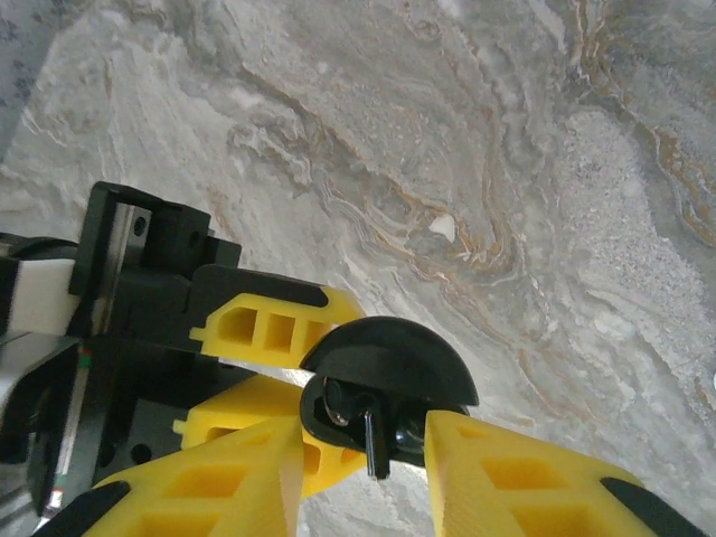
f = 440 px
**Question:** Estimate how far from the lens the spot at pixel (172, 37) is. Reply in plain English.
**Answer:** The camera sees the spot at pixel (172, 37) at a depth of 0.446 m.

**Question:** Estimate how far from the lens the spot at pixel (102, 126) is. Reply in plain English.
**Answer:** The camera sees the spot at pixel (102, 126) at a depth of 0.476 m.

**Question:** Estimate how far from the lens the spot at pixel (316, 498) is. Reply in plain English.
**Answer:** The camera sees the spot at pixel (316, 498) at a depth of 0.359 m.

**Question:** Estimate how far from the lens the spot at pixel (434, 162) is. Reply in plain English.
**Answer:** The camera sees the spot at pixel (434, 162) at a depth of 0.340 m.

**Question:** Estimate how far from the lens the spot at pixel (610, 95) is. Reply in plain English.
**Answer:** The camera sees the spot at pixel (610, 95) at a depth of 0.297 m.

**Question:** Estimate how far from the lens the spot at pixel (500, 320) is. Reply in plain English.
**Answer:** The camera sees the spot at pixel (500, 320) at a depth of 0.315 m.

